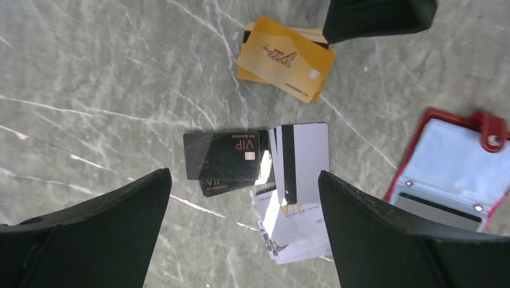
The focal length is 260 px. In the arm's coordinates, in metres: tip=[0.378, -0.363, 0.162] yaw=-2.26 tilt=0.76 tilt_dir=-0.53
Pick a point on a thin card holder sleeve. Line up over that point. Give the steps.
Thin card holder sleeve: pixel (452, 177)
Spot straight below the gripper: (267, 145)
Offset right in the picture ≈ 0.189 m
Offset up in the picture ≈ -0.027 m
Picture right, in the arm's axes = (cos(yaw), sin(yaw)) = (cos(-2.26), sin(-2.26)) = (-0.636, -0.772)
Picture up, in the arm's axes = (-sin(yaw), cos(yaw)) = (0.772, -0.636)
Move = offset right × picture right + offset up × picture up = 0.189 × (-0.636, -0.772) + (-0.027) × (0.772, -0.636) = (-0.141, -0.129) m
New position = tip + move = (0.378, -0.363) + (-0.141, -0.129) = (0.237, -0.492) m
Length of the move = √((-0.141)² + (-0.129)²) = 0.191 m
Already lined up (within 0.02 m)? 0.191 ≥ 0.02, so no
